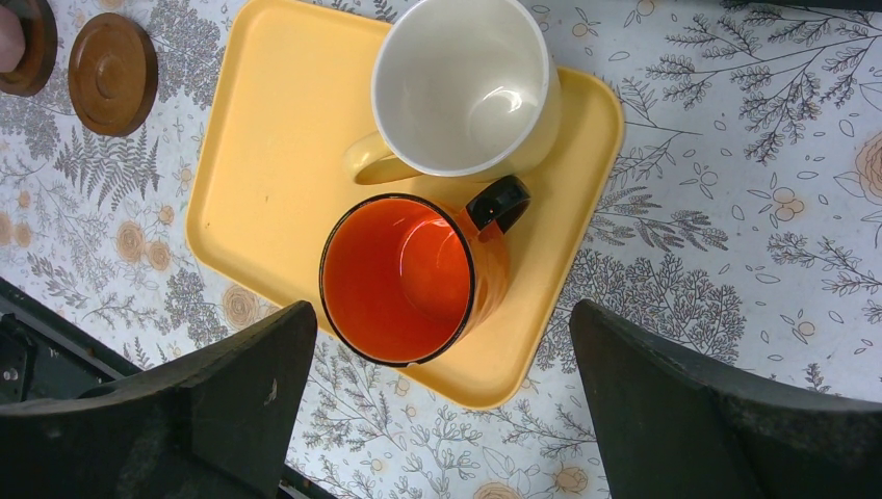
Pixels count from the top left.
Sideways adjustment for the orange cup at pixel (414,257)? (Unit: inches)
left: 0.8 inches

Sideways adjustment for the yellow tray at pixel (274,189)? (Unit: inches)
left: 5.3 inches

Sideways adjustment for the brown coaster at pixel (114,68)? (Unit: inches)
left: 12.0 inches

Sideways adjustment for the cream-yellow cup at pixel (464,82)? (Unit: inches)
right: 0.5 inches

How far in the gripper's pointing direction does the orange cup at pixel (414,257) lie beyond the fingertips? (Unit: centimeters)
roughly 11.4 centimeters

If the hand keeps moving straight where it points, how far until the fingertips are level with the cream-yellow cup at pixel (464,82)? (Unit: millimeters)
roughly 164 millimeters

